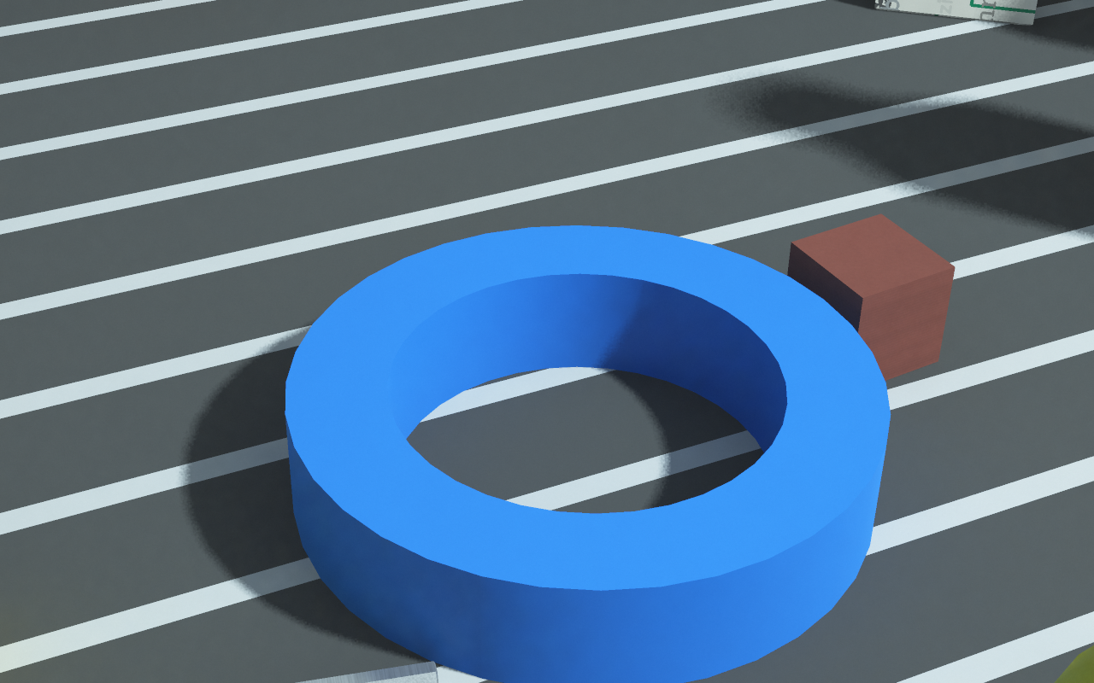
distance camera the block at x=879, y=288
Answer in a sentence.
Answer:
That's 365 mm.
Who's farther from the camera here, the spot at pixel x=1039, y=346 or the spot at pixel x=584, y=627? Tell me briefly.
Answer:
Looks like the spot at pixel x=1039, y=346.
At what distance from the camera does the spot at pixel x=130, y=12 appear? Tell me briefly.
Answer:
Depth: 524 mm.
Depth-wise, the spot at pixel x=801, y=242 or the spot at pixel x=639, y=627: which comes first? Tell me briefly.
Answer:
The spot at pixel x=639, y=627, it seems.
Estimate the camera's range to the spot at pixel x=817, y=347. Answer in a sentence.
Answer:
It's about 348 mm away.
